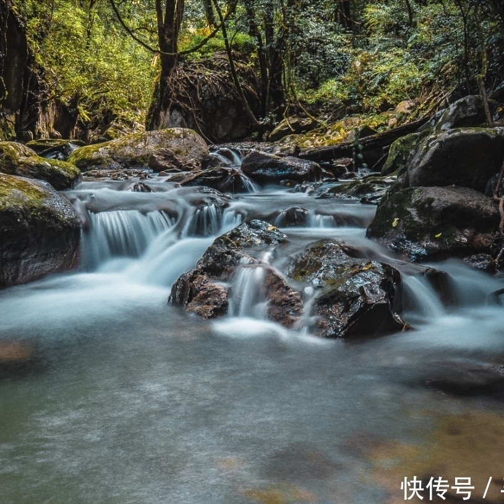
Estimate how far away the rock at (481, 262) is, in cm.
557.4
